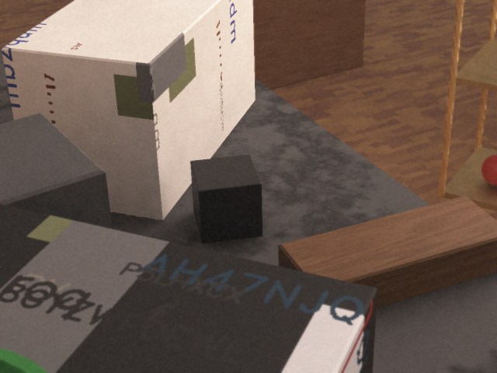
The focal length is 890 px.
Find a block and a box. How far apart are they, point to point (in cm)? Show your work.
Block: pixel (227, 198), depth: about 36.6 cm
Box: pixel (138, 88), depth: about 36.1 cm
Offset in the image plane: about 5.7 cm
Depth offset = 36.6 - 36.1 = 0.5 cm
Distance = sqrt(offset in the image plane^2 + depth offset^2) = sqrt(5.7^2 + 0.5^2) = 5.7 cm
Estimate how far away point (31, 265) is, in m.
0.24
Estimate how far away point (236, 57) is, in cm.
45.4
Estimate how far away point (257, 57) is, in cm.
254.5
